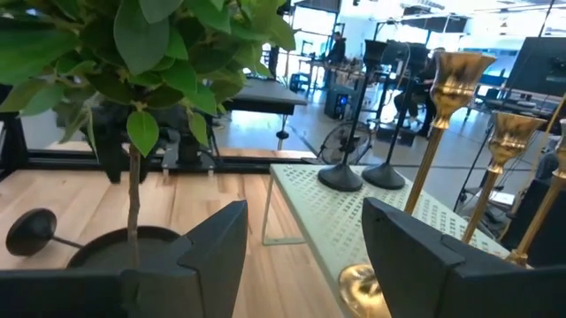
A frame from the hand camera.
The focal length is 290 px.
Q: How far from the tips of my gripper is the gold holder located at (546, 204) in millimeters?
A: Roughly 267 millimeters.
Q: How far from the tips of my gripper is the potted plant in millimeters?
A: Roughly 117 millimeters.
Q: How far from the tips of my gripper is the gold candlestick located at (516, 127) in millimeters?
A: Roughly 187 millimeters.
